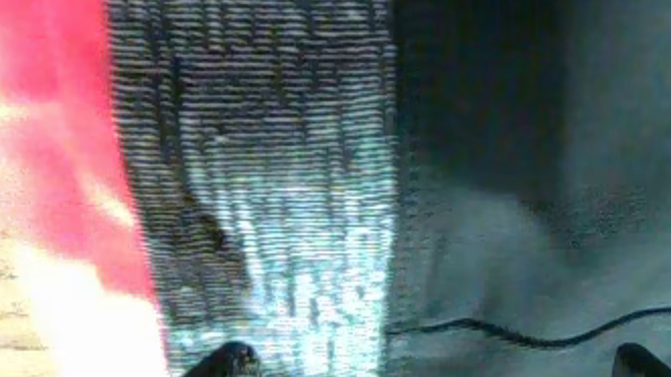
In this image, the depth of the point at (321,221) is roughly 10.8 cm.
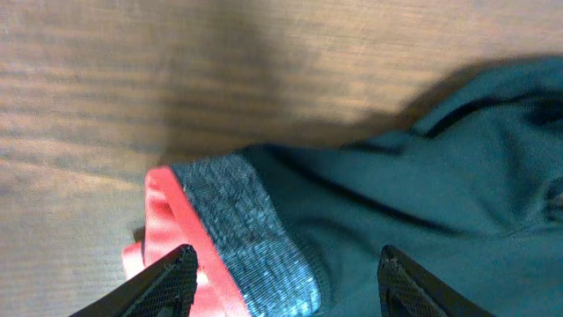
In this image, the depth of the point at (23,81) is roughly 15.4 cm.
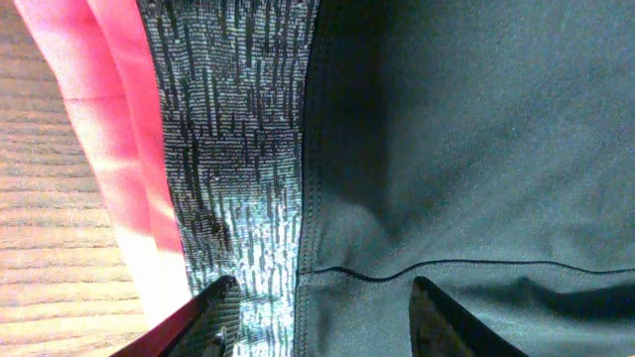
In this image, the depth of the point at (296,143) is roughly 9.8 cm.
